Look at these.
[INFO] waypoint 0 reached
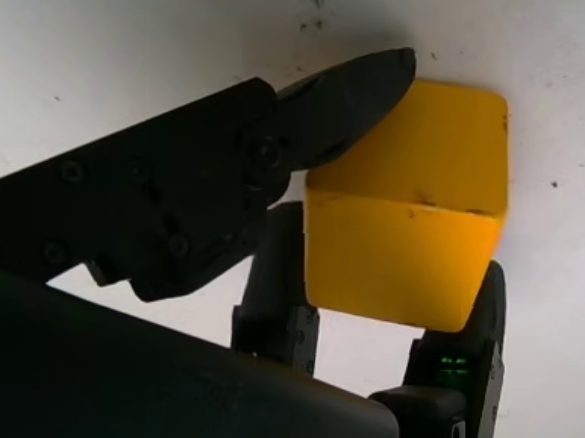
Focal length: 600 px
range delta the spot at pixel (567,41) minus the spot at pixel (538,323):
-137mm
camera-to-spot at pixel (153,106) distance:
182mm
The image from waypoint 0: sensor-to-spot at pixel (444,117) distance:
144mm
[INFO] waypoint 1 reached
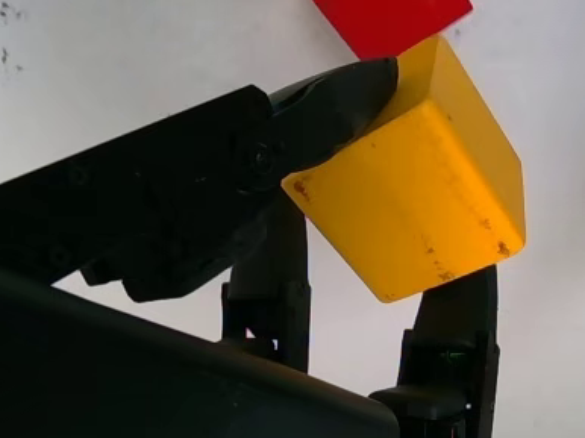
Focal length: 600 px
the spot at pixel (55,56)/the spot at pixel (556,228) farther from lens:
The spot at pixel (556,228)
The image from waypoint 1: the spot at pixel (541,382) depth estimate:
609mm
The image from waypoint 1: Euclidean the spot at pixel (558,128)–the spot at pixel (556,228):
98mm
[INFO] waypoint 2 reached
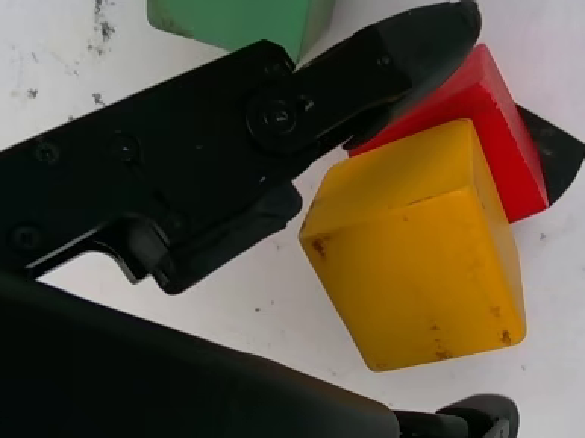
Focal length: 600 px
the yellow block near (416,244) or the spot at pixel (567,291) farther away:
The spot at pixel (567,291)
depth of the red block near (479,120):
171mm
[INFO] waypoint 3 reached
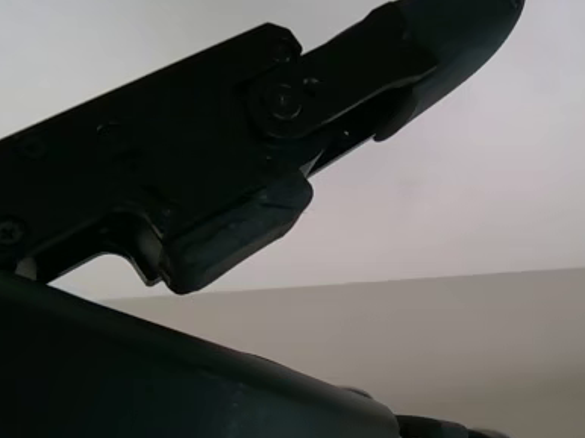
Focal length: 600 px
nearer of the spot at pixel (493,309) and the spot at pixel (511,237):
The spot at pixel (511,237)
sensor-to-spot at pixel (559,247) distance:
779mm
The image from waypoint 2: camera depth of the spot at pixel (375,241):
146mm
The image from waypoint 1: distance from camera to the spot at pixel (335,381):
558mm
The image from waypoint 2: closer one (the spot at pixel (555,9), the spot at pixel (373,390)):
The spot at pixel (555,9)
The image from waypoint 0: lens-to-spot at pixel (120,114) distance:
186mm
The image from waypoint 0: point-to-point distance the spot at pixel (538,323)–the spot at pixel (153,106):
214mm
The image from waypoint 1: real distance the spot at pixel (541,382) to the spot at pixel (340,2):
522mm
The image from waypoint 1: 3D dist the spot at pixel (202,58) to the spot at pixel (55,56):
67mm
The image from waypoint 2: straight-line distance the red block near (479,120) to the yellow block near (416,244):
51mm
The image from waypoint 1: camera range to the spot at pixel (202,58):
298mm
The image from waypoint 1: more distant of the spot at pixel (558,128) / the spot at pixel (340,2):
The spot at pixel (558,128)
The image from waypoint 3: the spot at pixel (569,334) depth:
846mm
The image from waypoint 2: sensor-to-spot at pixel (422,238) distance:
142mm
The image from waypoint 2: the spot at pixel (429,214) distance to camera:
138mm
